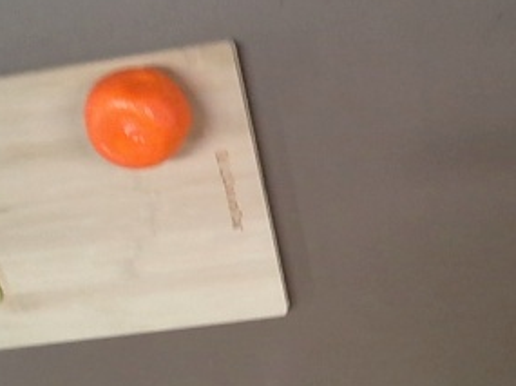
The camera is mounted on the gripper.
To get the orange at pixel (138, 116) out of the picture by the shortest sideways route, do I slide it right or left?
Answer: left
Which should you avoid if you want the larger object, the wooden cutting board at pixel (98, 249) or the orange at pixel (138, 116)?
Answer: the orange
